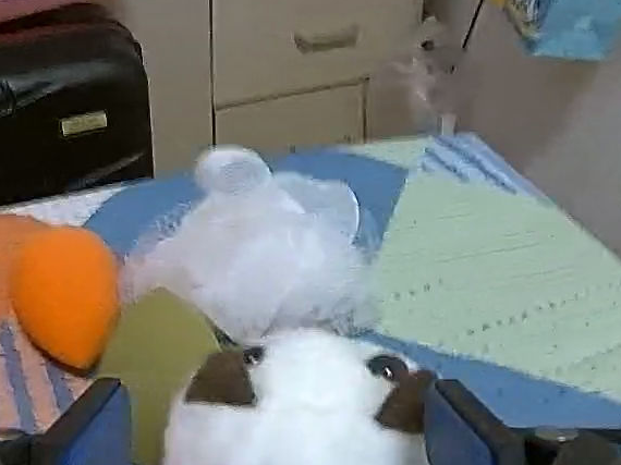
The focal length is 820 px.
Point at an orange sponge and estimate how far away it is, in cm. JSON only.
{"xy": [63, 283], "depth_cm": 26.5}
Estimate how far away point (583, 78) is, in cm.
90.9
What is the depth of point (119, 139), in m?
0.835
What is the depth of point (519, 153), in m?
1.078
